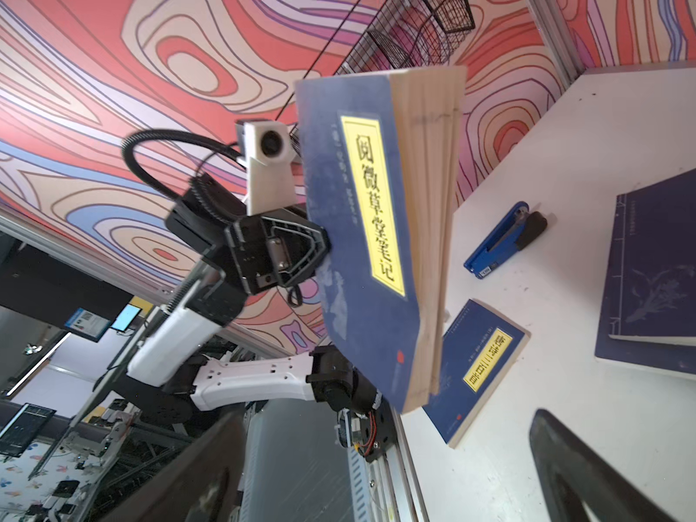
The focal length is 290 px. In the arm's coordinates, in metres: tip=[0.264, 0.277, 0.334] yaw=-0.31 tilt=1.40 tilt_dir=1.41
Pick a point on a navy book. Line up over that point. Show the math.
Navy book: at (369, 225)
Going straight down, the gripper lands: below the image
Gap right in the image ~ -0.008 m
Gap up in the image ~ 0.107 m
Image right, in the arm's axes = (cos(yaw), sin(yaw)) = (cos(-0.31), sin(-0.31)) = (0.952, -0.305)
Image up, in the arm's axes = (-sin(yaw), cos(yaw)) = (0.305, 0.952)
Move = gap right * image right + gap up * image up = -0.008 * (0.952, -0.305) + 0.107 * (0.305, 0.952) = (0.025, 0.104) m
Goal = tip + move = (0.264, 0.277) + (0.025, 0.104) = (0.289, 0.381) m
Length of the move = sqrt(0.025**2 + 0.104**2) = 0.107 m
Lined up before the move (within 0.02 m)? 0.107 >= 0.02, so no
